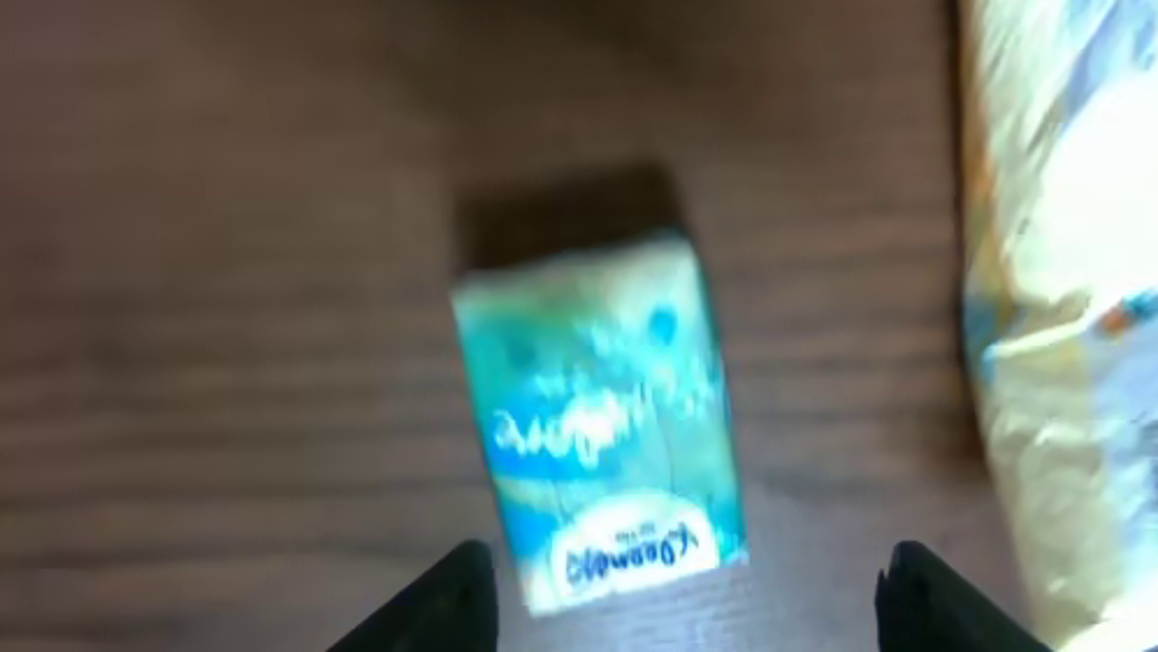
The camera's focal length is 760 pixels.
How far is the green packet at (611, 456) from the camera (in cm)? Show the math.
Real size ≈ 6.8 cm
Endpoints: (570, 257), (639, 588)
Size in the image = √((639 - 570)² + (588 - 257)²) = 338 px
Depth = focal length × real size / size in the image = 760 × 6.8 / 338 = 15.3 cm
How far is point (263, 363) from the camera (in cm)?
17.4
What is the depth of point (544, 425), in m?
0.14
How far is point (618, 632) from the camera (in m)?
0.20
